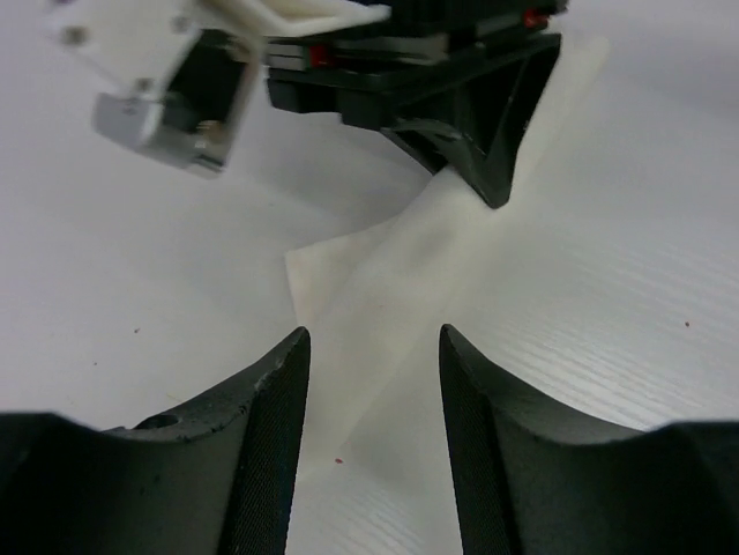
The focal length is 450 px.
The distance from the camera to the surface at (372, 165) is 27cm.
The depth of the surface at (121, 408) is 24cm.
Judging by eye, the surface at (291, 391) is 12cm from the camera.
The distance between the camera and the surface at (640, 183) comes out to 24cm.
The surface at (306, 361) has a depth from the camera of 14cm.
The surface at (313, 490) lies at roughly 22cm from the camera.
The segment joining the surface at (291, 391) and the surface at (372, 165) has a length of 18cm.
